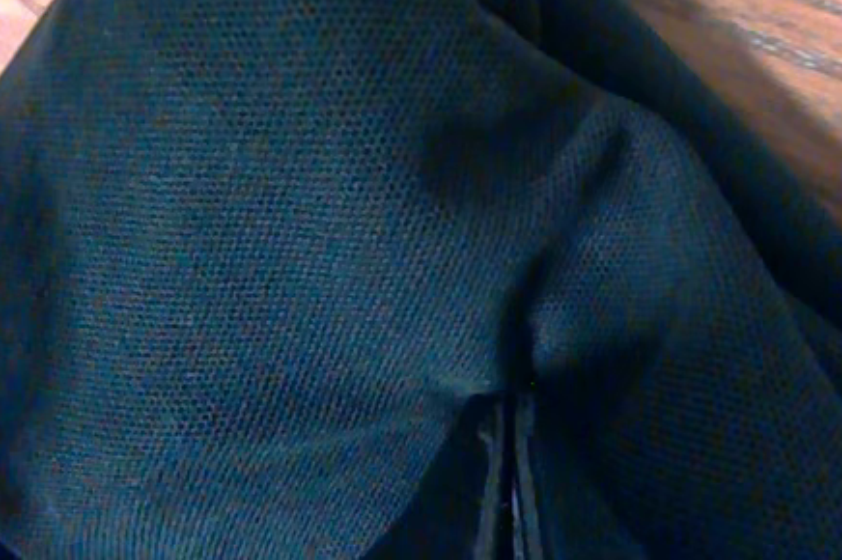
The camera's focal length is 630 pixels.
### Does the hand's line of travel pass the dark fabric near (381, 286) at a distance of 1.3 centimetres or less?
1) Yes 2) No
2

